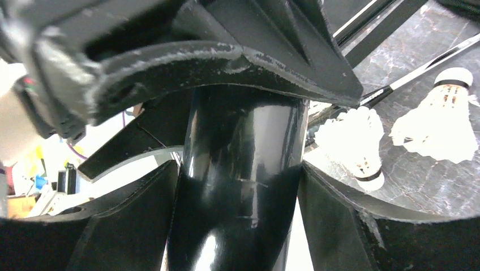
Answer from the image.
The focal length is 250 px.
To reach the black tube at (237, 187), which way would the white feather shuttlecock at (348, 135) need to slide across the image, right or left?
Left

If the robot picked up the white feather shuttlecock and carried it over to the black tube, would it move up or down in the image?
Down

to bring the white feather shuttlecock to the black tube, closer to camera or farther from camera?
Closer

